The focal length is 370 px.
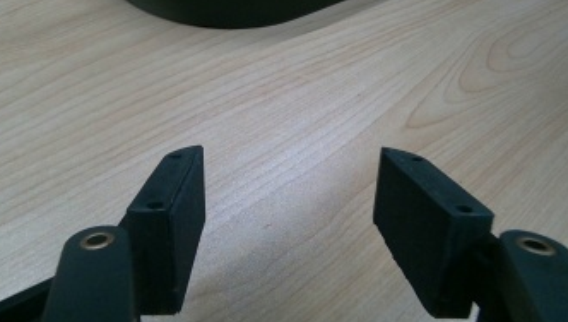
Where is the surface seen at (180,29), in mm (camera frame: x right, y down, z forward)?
(-56, -71, 195)

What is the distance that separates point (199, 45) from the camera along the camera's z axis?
0.622 feet

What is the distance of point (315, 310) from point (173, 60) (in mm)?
132

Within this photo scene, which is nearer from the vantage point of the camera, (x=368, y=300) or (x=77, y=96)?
(x=368, y=300)

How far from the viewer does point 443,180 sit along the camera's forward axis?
0.277 ft

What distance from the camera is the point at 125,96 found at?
162 millimetres

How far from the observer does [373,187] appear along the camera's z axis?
0.152 meters

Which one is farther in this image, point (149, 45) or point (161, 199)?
point (149, 45)

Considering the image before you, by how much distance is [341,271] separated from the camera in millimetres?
130

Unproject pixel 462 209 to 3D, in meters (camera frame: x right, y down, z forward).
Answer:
(0.035, 0.009, 0.075)

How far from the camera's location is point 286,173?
0.492 feet

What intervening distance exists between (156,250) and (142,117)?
100 mm

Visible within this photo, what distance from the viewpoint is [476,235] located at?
7.3 cm

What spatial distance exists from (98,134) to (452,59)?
0.188 metres

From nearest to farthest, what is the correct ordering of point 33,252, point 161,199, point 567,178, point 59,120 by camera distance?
point 161,199
point 33,252
point 59,120
point 567,178

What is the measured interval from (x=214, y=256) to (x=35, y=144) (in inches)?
3.38

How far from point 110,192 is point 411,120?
0.135 metres

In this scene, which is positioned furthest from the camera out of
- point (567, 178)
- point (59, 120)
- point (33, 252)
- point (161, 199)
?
point (567, 178)

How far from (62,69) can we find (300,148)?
0.117m

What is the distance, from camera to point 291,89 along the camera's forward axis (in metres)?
0.179

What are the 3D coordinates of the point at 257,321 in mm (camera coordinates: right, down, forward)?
(-8, 50, 115)

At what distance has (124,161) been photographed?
14.2 centimetres

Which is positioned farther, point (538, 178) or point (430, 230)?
point (538, 178)
